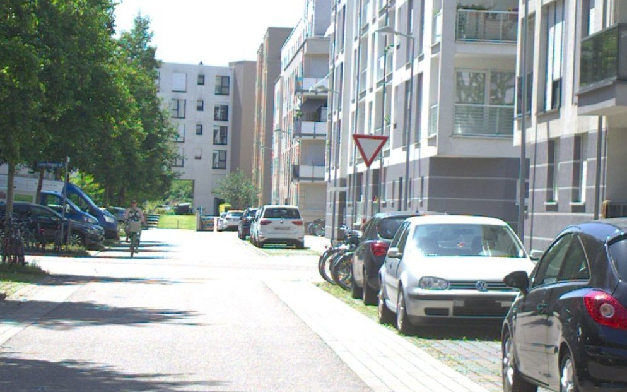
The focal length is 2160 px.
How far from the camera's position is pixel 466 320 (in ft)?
82.8

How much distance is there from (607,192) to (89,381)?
75.0ft

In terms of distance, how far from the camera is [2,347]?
21976 mm

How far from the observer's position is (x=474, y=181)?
65.6m

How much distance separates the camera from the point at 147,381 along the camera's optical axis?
60.5 feet

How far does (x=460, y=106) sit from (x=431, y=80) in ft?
23.6

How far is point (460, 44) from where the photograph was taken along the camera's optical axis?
2534 inches

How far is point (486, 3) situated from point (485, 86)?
3.71m

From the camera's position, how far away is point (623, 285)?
14018mm

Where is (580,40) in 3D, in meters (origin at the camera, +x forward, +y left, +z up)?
(44.18, -5.42, 3.14)

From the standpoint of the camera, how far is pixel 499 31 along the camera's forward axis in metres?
64.6

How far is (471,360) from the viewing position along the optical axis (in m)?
21.3

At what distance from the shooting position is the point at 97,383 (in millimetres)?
18193

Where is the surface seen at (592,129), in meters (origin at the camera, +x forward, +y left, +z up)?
(41.80, -5.36, 1.26)

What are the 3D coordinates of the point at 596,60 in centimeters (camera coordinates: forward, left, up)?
(4180, -543, 258)

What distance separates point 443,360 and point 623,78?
15.5m
